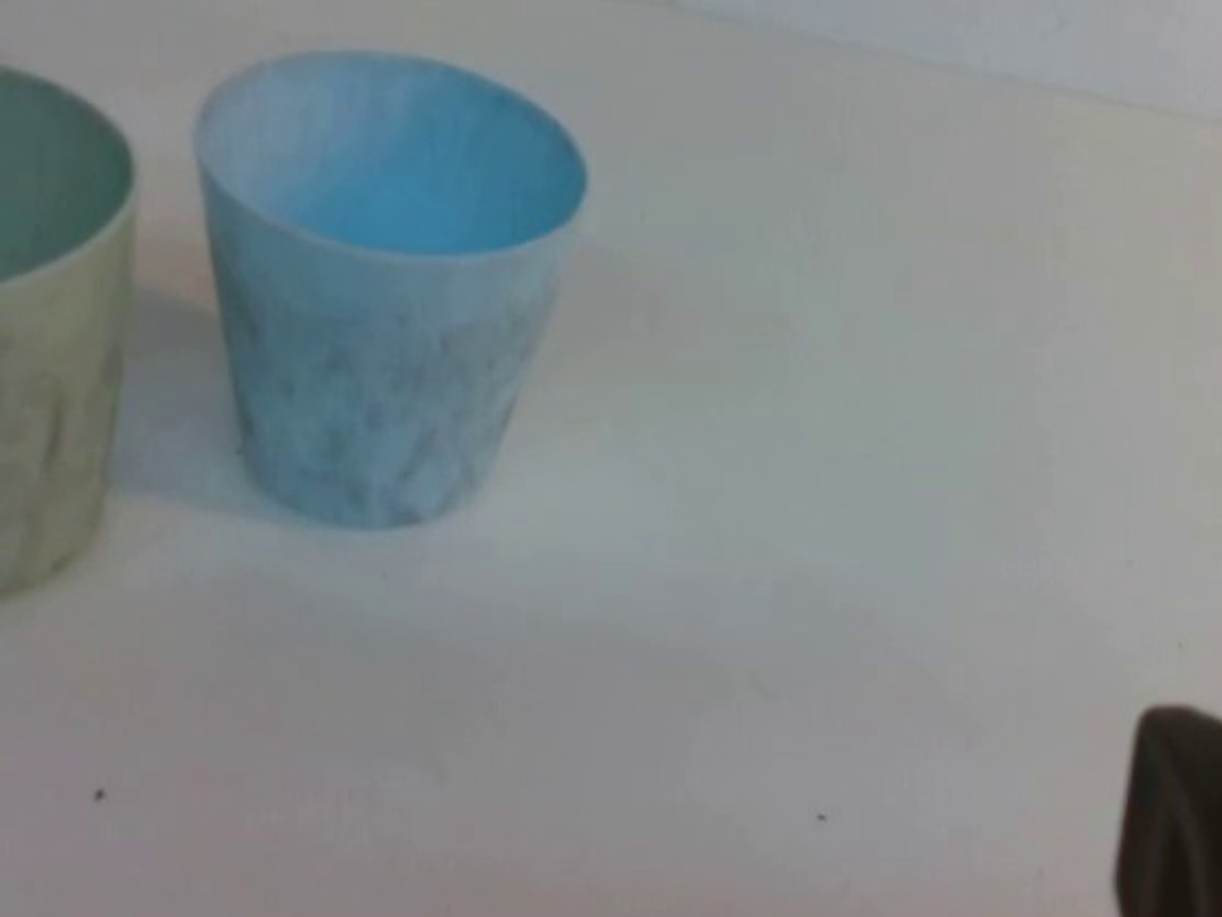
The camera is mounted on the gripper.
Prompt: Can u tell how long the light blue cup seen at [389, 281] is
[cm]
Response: I'd put the light blue cup seen at [389, 281] at 9.9 centimetres.

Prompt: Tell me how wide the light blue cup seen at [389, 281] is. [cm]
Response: Just about 6.7 centimetres.

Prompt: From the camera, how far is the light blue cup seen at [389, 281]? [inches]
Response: I'd say 9.4 inches.

